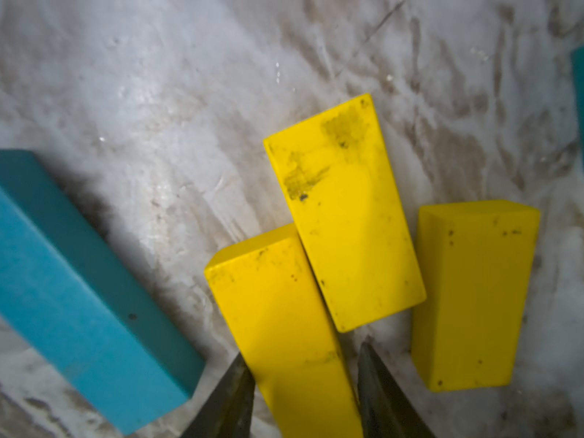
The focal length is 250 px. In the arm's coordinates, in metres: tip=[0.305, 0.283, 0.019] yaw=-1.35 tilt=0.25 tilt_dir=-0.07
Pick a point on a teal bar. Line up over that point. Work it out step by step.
Teal bar: at (57, 273)
Where the gripper would land: (309, 357)
Offset right in the image: about -0.072 m
Offset up in the image: about 0.041 m
Image right, in the arm's axes = (cos(yaw), sin(yaw)) = (cos(-1.35), sin(-1.35)) = (0.219, -0.976)
Image up, in the arm's axes = (-sin(yaw), cos(yaw)) = (0.976, 0.219)
Move = offset right * image right + offset up * image up = -0.072 * (0.219, -0.976) + 0.041 * (0.976, 0.219) = (0.024, 0.079) m
Goal = tip + move = (0.305, 0.283) + (0.024, 0.079) = (0.329, 0.362) m
Distance to move = sqrt(0.024^2 + 0.079^2) = 0.083 m
Already lined up (within 0.02 m)? 0.083 >= 0.02, so no
